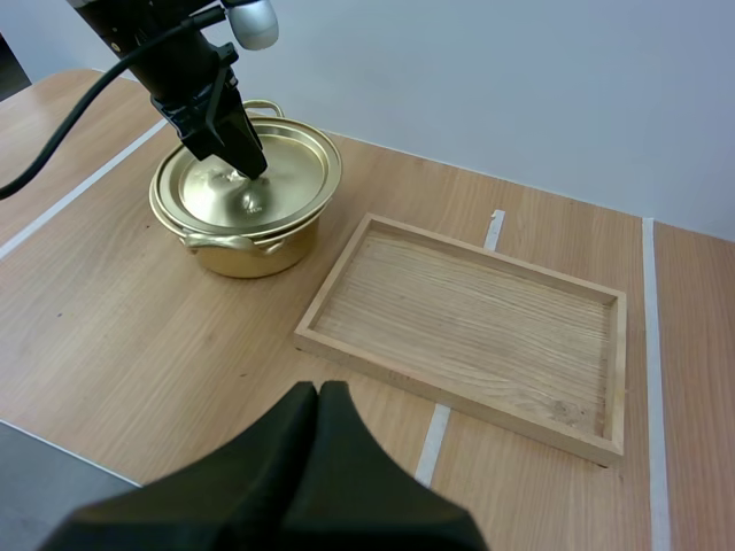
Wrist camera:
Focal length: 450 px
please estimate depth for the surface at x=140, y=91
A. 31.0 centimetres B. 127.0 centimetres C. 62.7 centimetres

C

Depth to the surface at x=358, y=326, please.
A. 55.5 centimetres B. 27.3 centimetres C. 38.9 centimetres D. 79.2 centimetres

C

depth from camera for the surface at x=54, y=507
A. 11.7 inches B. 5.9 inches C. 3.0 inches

A

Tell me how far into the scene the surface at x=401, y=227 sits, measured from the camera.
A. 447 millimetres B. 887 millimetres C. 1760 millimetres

A

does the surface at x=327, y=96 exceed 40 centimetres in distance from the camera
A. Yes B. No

A

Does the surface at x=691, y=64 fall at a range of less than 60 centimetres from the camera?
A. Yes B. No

A

